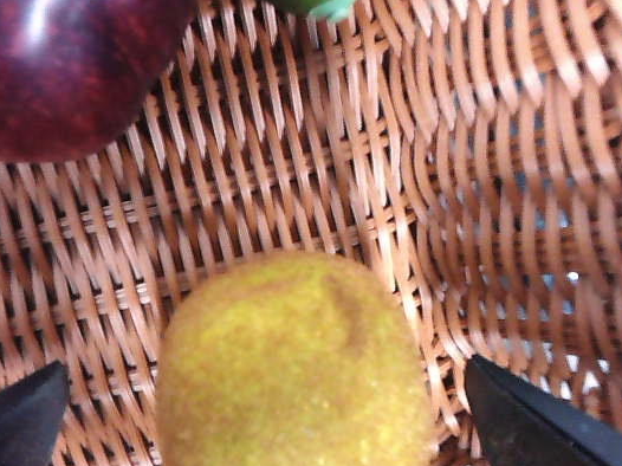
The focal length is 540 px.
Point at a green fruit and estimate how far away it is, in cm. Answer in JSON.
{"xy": [296, 414], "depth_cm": 9.5}
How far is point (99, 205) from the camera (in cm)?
13.9
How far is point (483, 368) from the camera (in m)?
0.113
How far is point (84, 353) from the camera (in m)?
0.144
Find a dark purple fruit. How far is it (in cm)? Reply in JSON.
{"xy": [21, 59], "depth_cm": 8.2}
